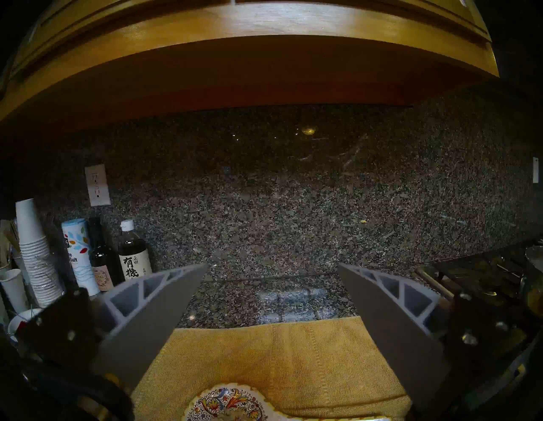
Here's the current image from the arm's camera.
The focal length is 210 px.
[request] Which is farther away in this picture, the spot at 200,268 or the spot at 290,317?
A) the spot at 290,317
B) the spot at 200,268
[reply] A
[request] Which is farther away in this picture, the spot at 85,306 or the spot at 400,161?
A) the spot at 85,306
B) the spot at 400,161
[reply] B
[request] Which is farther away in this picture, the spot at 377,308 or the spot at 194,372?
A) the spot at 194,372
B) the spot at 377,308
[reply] A
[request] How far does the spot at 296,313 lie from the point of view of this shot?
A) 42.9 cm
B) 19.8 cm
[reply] A
